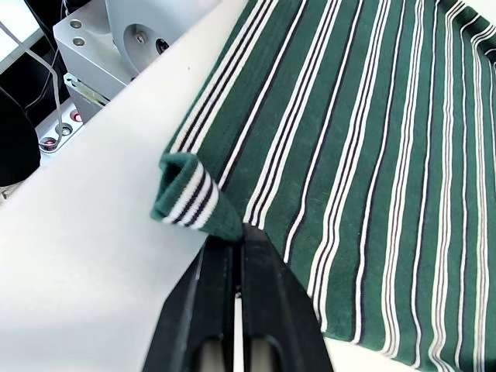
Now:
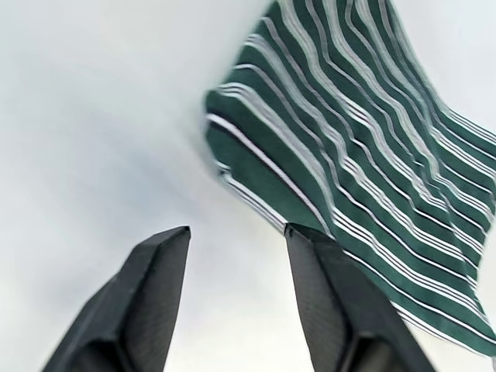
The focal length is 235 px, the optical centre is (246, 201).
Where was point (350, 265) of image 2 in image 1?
on the gripper
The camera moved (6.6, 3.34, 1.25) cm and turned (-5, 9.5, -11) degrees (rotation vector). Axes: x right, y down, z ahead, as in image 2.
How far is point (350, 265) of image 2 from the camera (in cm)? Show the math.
In image 1: it moves with the camera, so can't triangulate
Depth by eye ~ 6.7 cm
